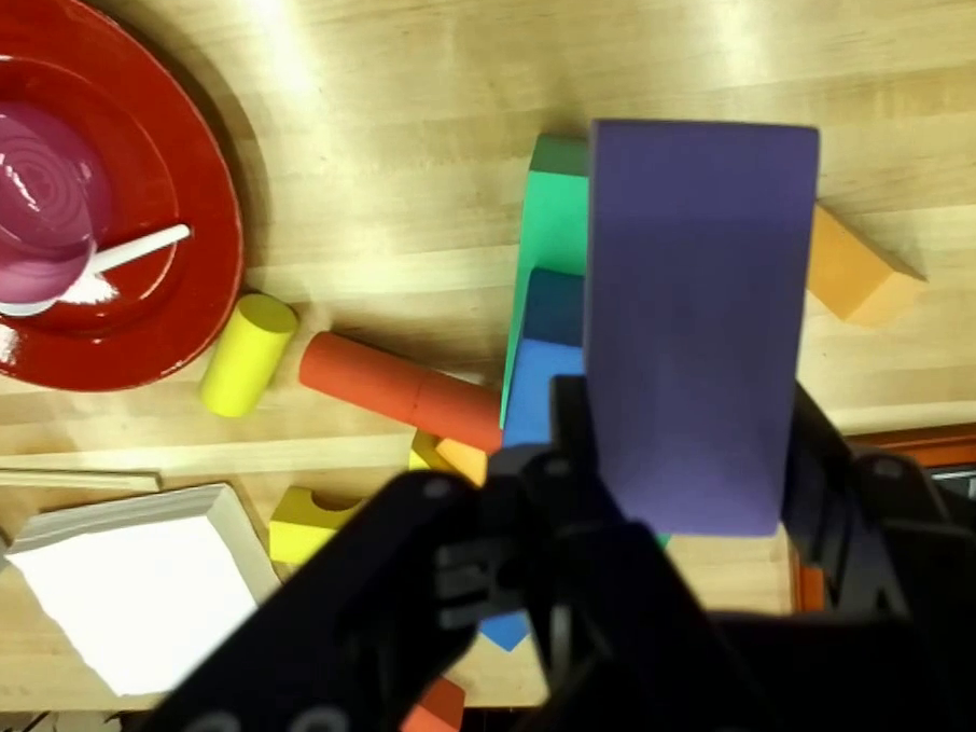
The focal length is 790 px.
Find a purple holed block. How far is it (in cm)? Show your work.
Position in the image: (702, 311)
Edges: (688, 534), (706, 123)
Size in the image = sqrt((706 - 688)^2 + (534 - 123)^2) = 411 px
Physical size ≈ 7.4 cm
Depth = focal length * physical size / size in the image = 790 * 7.4 / 411 = 14.2 cm
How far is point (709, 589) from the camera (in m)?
0.596
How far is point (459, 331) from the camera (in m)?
0.506
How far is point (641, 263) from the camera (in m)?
0.136
